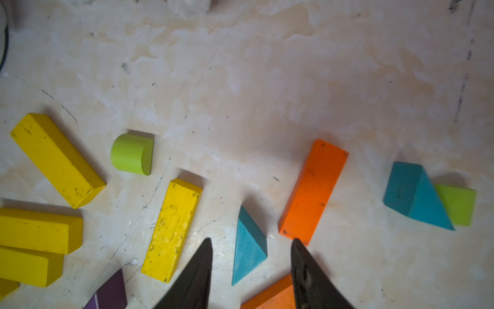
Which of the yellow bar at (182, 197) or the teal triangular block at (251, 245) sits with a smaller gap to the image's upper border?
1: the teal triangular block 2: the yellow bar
2: the yellow bar

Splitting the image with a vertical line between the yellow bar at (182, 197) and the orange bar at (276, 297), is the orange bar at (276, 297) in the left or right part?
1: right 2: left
1: right

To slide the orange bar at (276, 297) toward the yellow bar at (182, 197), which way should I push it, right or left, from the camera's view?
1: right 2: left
2: left

